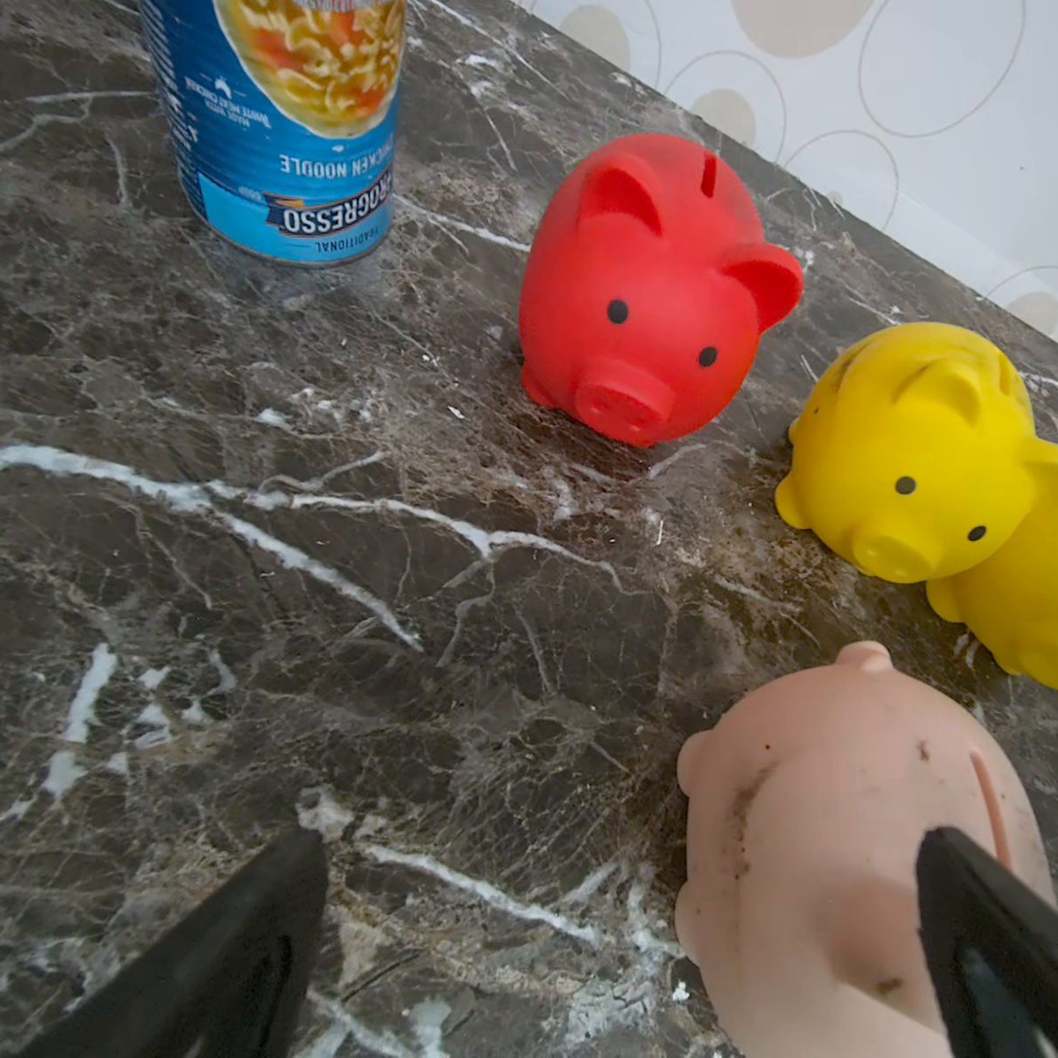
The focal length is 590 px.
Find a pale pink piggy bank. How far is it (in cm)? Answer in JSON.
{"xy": [844, 762], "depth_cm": 15.6}
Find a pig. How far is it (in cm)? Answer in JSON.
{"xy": [926, 468], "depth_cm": 23.6}
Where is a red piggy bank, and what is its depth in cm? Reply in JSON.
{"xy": [661, 284], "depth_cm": 20.2}
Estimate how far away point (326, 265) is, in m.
0.261
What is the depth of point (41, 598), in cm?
17.6
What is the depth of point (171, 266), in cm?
23.4
